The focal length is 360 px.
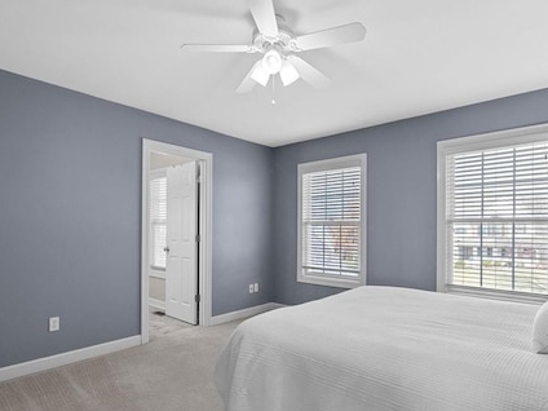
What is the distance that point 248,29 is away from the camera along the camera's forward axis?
2.32 metres

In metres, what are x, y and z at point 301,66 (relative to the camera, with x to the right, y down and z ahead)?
(0.19, -0.91, 2.41)

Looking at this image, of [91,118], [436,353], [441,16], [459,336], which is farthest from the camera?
[91,118]

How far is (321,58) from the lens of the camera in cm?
269

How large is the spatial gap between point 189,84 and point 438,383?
2.91 m

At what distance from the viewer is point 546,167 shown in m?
3.17

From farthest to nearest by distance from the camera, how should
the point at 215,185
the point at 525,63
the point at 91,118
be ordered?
the point at 215,185, the point at 91,118, the point at 525,63

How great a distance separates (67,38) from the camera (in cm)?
250

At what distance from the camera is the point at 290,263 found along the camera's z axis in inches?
204

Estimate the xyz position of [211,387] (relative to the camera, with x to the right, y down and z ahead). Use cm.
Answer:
(-49, 143, 272)

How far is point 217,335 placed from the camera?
405cm

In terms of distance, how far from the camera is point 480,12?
83.3 inches

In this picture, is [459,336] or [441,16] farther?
[441,16]

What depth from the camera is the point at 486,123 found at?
11.5 feet

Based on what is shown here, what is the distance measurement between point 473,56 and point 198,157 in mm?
3060

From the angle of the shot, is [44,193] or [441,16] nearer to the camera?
[441,16]

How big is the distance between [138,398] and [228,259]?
93.7 inches

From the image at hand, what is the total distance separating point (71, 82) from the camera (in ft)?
10.6

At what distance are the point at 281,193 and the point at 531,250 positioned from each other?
126 inches

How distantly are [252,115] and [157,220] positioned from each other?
263 cm

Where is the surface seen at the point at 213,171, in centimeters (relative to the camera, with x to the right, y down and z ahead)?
(-77, -43, 463)

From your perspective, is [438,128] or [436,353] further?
[438,128]

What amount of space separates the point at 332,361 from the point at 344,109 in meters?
2.88
